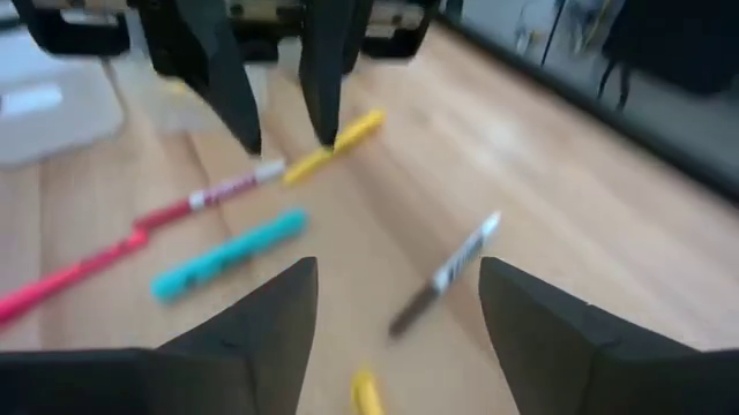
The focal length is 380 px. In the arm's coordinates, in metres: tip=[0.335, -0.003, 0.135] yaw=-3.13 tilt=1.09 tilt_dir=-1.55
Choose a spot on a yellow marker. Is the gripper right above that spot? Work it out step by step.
Yellow marker: at (360, 128)
Where the gripper would land: (388, 411)
Gap right in the image ≈ -0.020 m
Gap up in the image ≈ 0.260 m
Image right, in the arm's axes = (cos(yaw), sin(yaw)) = (cos(-3.13), sin(-3.13)) = (-1.000, -0.012)
Image up, in the arm's axes = (-sin(yaw), cos(yaw)) = (0.012, -1.000)
Move = gap right · image right + gap up · image up = -0.020 · (-1.000, -0.012) + 0.260 · (0.012, -1.000) = (0.023, -0.260) m
New position = tip + move = (0.335, -0.003) + (0.023, -0.260) = (0.358, -0.263) m
Distance to move = √(0.023² + (-0.260)²) = 0.261 m
Lined up (within 0.02 m)? 0.261 ≥ 0.02, so no
